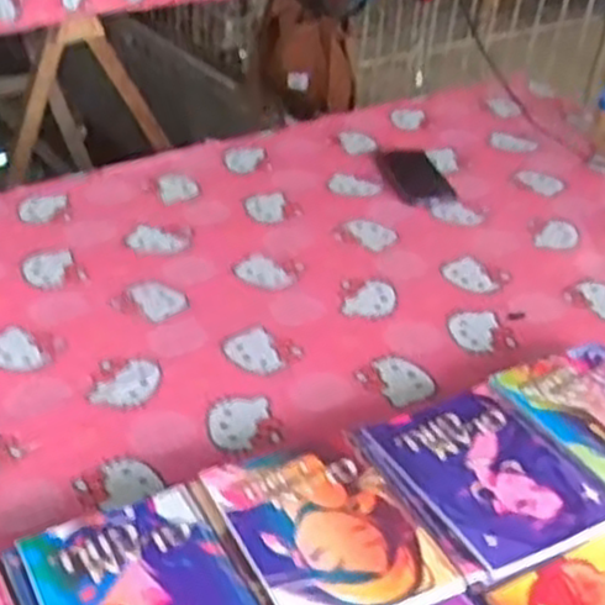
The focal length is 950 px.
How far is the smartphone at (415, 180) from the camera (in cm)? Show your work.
Opposite edges: (376, 155), (456, 198)
Real size across the view ~ 13.5 cm
Size in the image = sqrt((456 - 376)**2 + (198 - 155)**2) = 91 px
Depth = focal length * real size / size in the image = 950 * 13.5 / 91 = 140.9 cm
